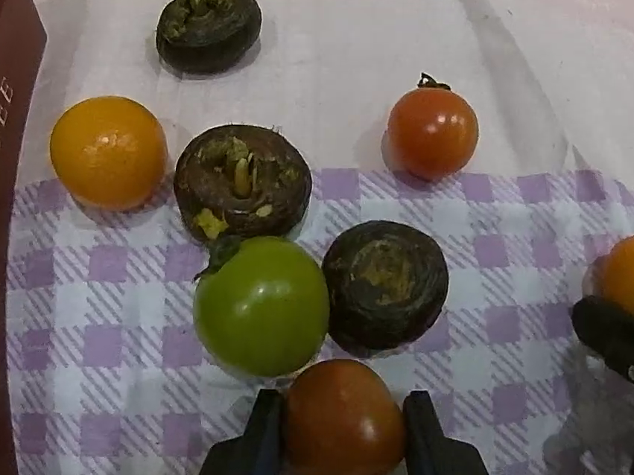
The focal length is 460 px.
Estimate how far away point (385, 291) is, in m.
0.124
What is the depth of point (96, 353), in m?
0.123
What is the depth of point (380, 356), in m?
0.140
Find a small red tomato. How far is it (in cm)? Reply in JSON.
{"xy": [432, 132], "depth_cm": 14.0}
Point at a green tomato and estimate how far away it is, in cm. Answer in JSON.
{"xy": [263, 293], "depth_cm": 10.5}
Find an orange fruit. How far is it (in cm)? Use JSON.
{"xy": [106, 145], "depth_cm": 11.4}
